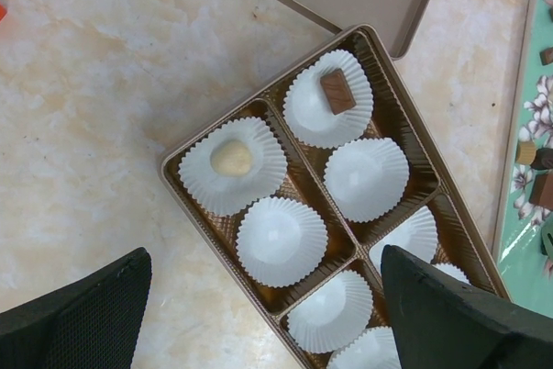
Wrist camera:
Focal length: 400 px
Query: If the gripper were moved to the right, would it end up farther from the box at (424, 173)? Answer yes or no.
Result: No.
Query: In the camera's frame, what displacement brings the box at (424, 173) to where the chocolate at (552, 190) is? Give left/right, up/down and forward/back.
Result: Right: 0.168 meters, down: 0.013 meters and forward: 0.067 meters.
